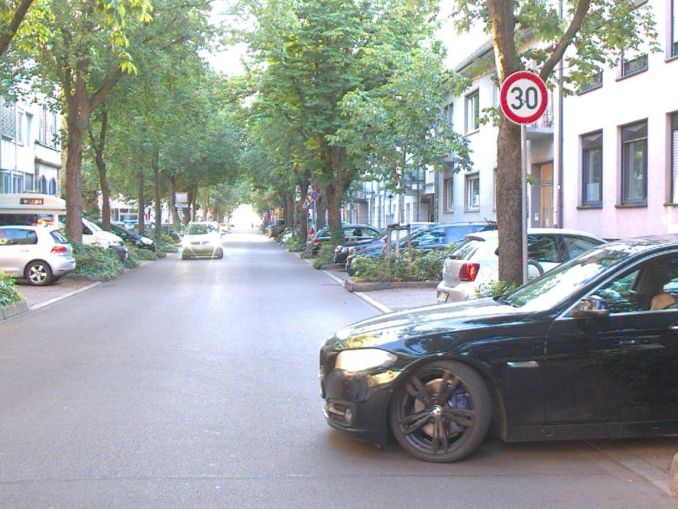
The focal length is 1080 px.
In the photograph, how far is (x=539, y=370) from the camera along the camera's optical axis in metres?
7.04

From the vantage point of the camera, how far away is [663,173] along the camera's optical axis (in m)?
23.6

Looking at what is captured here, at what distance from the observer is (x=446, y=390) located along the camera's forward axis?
23.6 feet

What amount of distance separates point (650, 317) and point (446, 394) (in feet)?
4.86

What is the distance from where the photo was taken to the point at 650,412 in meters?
7.21

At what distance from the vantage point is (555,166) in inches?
1251

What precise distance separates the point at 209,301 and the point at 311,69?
19.0m

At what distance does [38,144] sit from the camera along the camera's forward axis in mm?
55808

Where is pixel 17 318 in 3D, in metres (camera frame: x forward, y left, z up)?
(19.19, 5.60, -1.06)

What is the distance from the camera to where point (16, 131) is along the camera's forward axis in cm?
4505

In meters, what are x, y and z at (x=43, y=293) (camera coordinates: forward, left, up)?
(25.88, 6.94, -0.86)

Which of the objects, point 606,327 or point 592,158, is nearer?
point 606,327

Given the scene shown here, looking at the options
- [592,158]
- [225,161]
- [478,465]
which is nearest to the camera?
[478,465]

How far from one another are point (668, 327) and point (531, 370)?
3.33ft

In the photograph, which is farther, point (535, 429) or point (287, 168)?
point (287, 168)

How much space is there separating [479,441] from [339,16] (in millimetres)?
29270

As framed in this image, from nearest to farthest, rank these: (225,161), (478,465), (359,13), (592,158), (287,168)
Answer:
(478,465) → (592,158) → (359,13) → (287,168) → (225,161)

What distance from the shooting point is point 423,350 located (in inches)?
280

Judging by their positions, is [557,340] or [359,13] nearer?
[557,340]

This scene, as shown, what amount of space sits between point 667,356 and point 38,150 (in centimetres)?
5216

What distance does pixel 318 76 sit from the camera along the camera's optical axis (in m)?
37.9

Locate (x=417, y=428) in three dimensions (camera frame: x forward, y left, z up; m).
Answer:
(7.20, -0.52, -1.10)

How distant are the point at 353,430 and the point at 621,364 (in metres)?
1.84
